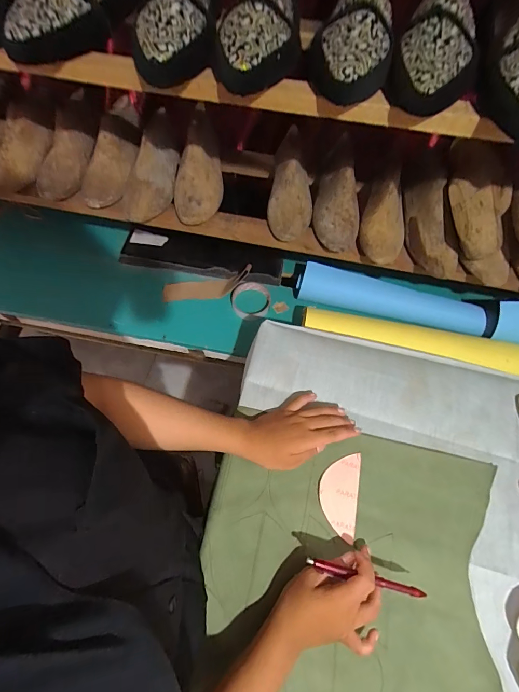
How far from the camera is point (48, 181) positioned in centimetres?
60.5

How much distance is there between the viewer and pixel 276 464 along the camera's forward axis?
0.46m

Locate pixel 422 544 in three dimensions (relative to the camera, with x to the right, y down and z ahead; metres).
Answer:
(0.209, 0.255, 0.455)

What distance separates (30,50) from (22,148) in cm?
31.4

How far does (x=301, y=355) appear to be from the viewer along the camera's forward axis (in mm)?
551

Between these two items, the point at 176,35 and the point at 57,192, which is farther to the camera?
the point at 57,192

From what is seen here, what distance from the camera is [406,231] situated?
0.59 m

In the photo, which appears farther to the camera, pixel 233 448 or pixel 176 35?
pixel 233 448

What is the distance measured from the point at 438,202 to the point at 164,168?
44.3cm

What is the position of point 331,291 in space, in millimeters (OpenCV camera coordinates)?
(154, -116, 754)

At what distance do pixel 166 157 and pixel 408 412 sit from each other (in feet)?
1.88

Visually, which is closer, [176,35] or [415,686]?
[176,35]

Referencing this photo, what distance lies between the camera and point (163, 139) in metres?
0.72

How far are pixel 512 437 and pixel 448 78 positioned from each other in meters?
0.47

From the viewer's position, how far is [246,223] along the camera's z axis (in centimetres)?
59.9

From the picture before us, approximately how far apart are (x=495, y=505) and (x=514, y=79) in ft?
1.64

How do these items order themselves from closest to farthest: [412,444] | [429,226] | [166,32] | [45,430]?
1. [45,430]
2. [166,32]
3. [412,444]
4. [429,226]

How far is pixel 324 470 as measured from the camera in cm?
48.2

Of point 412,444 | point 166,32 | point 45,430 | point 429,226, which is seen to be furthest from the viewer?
point 429,226

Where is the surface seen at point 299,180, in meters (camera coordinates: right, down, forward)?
(0.066, -0.273, 0.587)

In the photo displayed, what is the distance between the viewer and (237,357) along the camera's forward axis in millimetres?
734

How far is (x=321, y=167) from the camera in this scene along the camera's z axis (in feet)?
2.27

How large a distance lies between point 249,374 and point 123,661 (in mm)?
378
